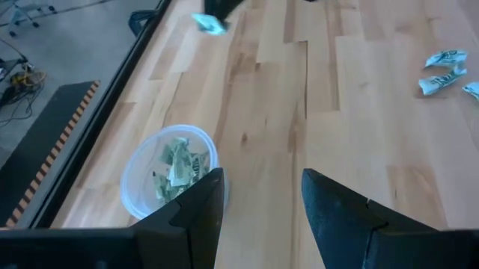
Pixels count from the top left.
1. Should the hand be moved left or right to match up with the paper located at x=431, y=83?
right
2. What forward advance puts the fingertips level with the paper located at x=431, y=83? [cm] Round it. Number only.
20
